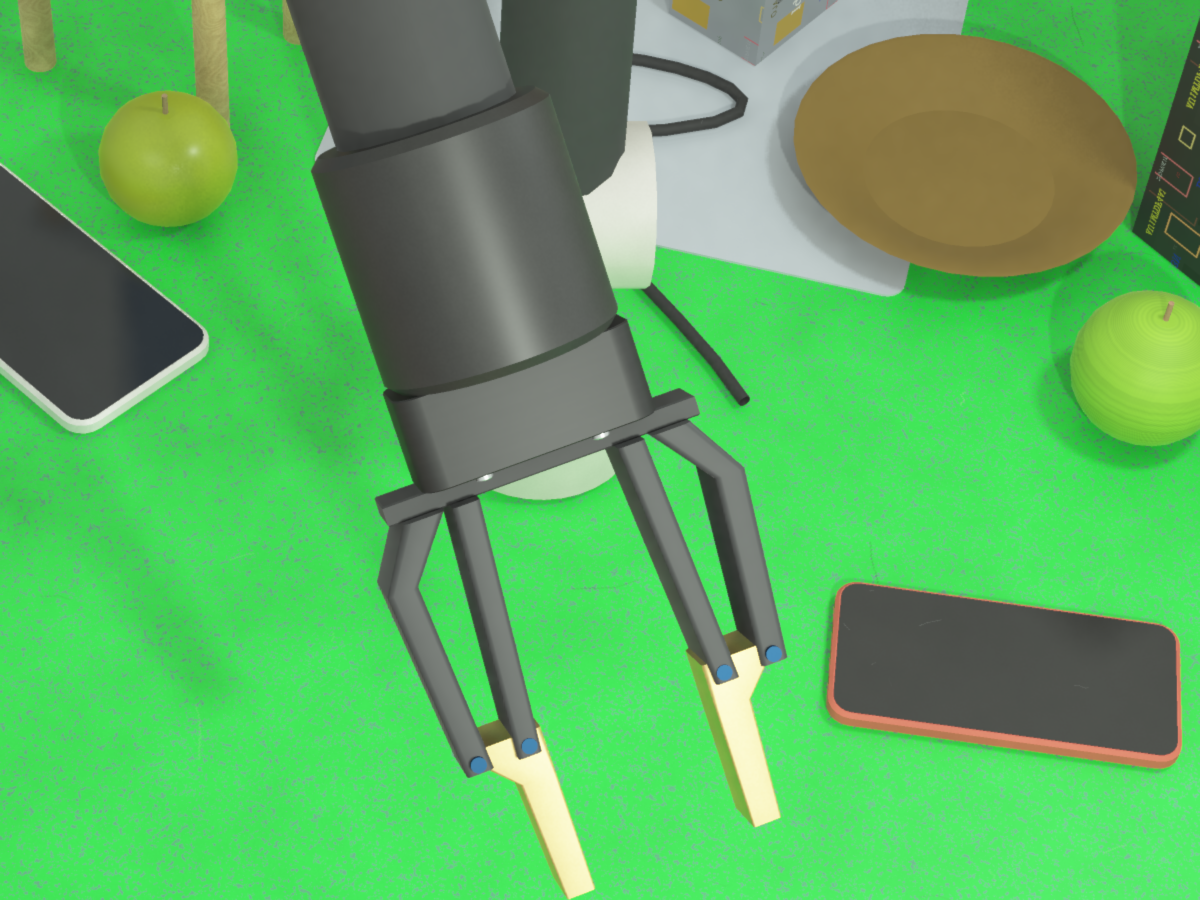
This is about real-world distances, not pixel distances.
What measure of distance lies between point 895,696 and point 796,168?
0.305m

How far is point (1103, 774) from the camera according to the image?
1.105 metres

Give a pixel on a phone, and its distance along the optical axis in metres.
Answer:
(1005,675), 1.122 metres

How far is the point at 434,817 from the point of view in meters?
1.070

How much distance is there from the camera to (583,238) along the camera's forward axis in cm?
74.7

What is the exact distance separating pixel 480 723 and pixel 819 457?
20.2cm

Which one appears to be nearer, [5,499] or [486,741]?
[486,741]

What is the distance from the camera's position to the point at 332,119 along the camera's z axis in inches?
29.17

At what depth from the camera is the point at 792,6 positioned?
134.8cm

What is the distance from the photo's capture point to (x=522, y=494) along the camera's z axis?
3.825 feet

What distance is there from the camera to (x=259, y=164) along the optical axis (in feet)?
4.223

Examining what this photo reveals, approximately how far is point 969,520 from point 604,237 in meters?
0.223

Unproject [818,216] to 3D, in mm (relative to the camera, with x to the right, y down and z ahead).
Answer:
(101, -108, 1291)

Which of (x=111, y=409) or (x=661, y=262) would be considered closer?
(x=111, y=409)

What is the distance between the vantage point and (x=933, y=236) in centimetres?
128.2

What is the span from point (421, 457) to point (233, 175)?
0.519 meters

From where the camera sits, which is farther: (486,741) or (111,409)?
(111,409)

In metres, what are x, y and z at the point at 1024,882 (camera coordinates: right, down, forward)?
(0.163, 0.166, 1.070)
